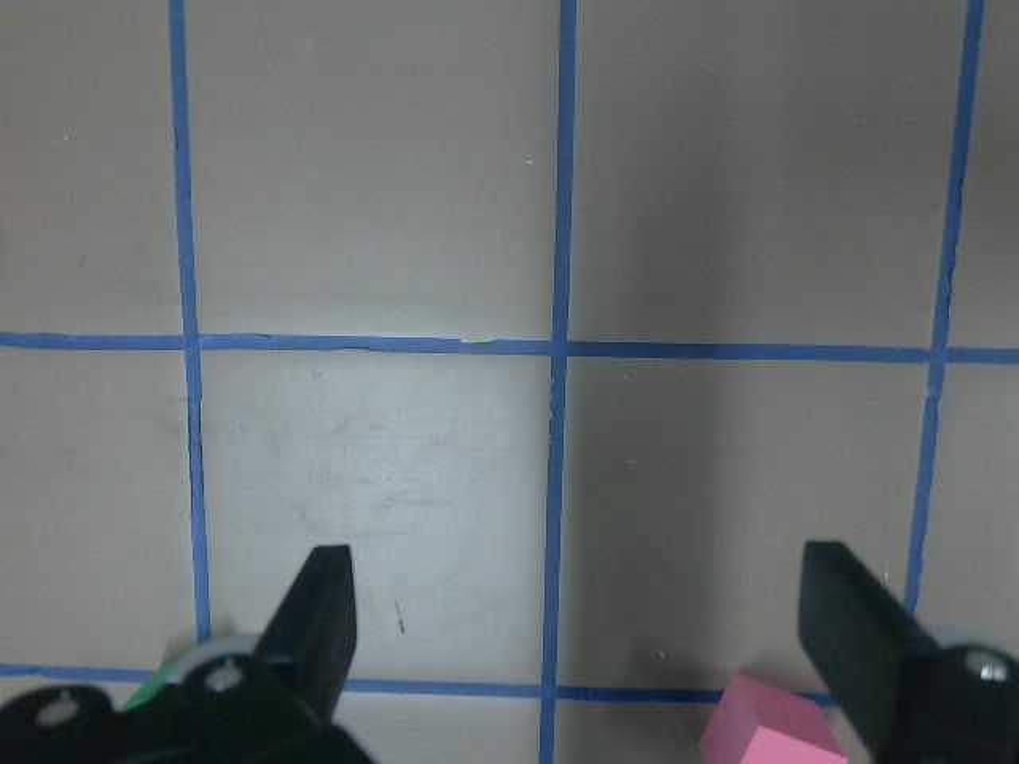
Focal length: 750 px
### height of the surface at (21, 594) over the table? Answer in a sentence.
Its height is 0 millimeters.

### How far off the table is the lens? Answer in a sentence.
The camera is at 472 millimeters.

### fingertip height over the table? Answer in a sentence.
The drop is 320 millimeters.

